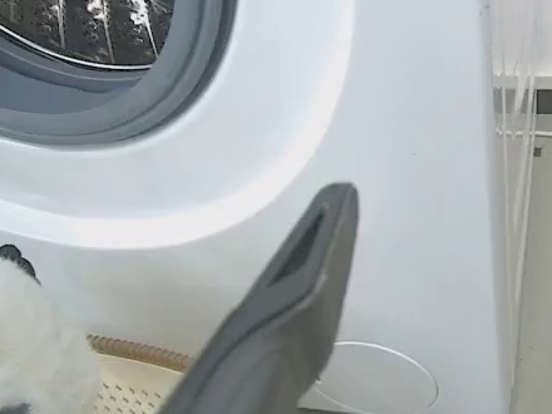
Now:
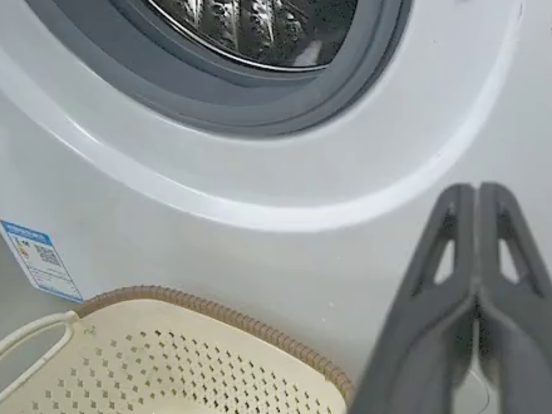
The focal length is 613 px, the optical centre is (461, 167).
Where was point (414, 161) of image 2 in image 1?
[288, 136]
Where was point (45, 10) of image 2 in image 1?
out of view
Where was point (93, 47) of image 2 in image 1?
out of view
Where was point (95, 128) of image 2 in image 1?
out of view
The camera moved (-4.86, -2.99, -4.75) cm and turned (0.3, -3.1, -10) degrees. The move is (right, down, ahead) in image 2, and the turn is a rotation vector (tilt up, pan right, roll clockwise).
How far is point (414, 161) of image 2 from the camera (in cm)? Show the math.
Same point in image 1: (288, 136)
Lens distortion: small
With the camera's turn undone = (288, 136) rotated by (-0.3, 3.1, 10) degrees = (331, 113)
Disparity in x = 331 − 414 = -83 px
Pixels from centre = 331 − 461 = -130 px
Depth = (focal length × move right − pixels from centre × move ahead) ÷ disparity = (613 × (-4.86) − (-130) × (-4.75)) ÷ (-83) = (-2979.18 − 617.5) ÷ (-83) = -3596.68 ÷ (-83) = 43.3 cm
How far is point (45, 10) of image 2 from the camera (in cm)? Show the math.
Same point in image 1: out of view, so can't triangulate
Estimated depth ≈ 46.9 cm
